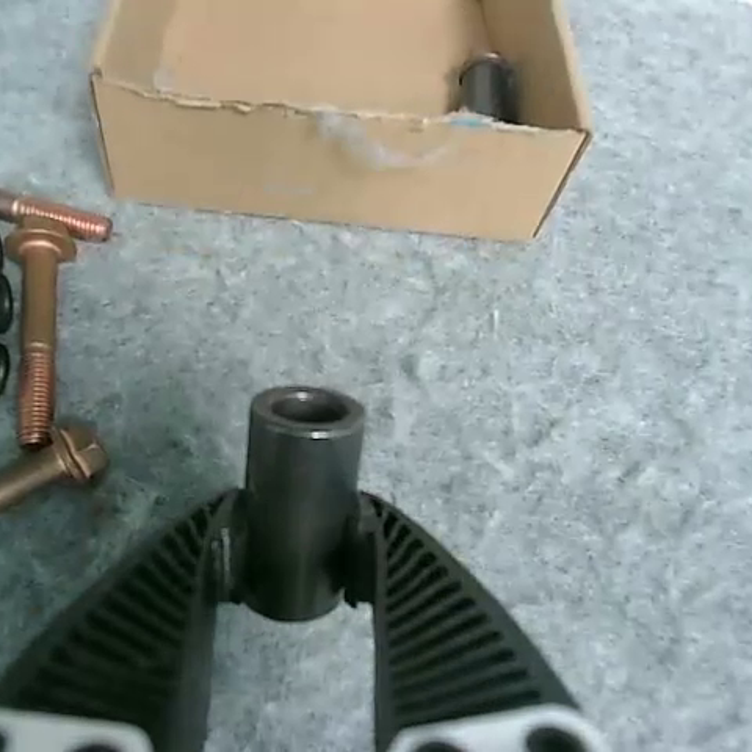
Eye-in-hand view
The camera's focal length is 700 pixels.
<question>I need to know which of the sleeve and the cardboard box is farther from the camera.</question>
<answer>The cardboard box</answer>
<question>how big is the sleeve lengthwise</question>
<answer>Approximately 4.2 centimetres</answer>
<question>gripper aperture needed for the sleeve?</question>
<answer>Approximately 1.9 centimetres</answer>
